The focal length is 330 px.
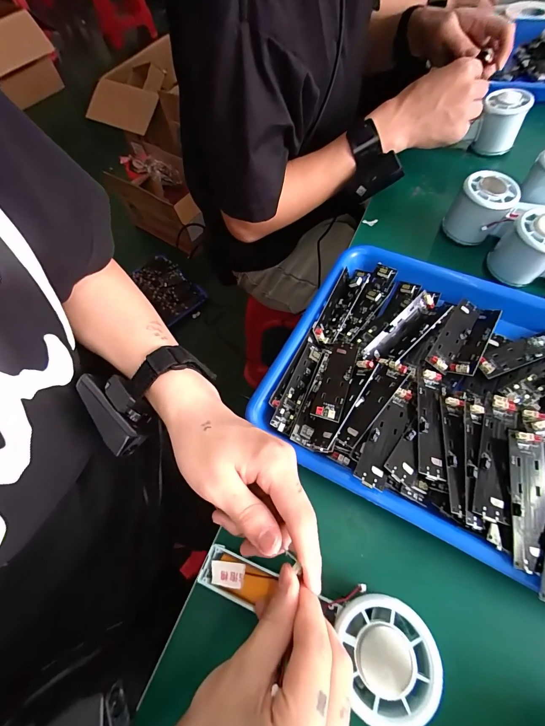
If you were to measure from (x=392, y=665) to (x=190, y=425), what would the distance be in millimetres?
182

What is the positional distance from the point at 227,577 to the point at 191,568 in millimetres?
117

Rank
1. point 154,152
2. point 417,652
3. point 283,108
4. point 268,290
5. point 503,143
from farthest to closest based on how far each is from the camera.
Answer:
point 154,152, point 268,290, point 503,143, point 283,108, point 417,652

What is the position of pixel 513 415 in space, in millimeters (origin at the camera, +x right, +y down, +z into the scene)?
(191, 42, 263)

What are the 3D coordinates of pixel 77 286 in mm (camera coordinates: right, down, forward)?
(-171, -67, 291)

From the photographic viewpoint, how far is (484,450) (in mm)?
253

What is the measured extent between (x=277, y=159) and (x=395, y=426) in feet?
1.156

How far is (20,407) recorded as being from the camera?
0.831ft

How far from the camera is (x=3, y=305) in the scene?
22.1 centimetres

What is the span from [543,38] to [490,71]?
25.9cm

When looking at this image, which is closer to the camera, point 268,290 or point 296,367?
point 296,367

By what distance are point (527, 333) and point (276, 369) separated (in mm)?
258

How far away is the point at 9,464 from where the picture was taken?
0.230m

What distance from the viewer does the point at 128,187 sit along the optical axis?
128.2 centimetres

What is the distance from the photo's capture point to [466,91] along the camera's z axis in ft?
1.303

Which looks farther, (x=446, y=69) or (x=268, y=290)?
(x=268, y=290)

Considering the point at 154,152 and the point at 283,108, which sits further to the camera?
the point at 154,152

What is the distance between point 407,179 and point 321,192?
11.6 cm

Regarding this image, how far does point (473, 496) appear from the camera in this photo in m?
0.240

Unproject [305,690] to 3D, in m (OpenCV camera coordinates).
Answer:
(0.015, 0.150, 0.151)

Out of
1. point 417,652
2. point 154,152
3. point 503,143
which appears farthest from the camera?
point 154,152

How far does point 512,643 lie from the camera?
226 mm

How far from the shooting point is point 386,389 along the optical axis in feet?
0.938
